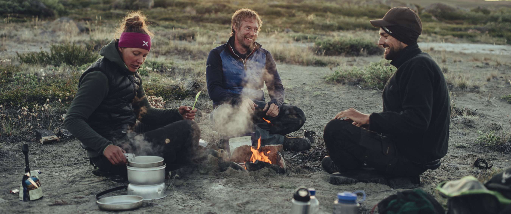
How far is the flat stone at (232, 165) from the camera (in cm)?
403.9
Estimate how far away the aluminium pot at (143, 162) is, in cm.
330.5
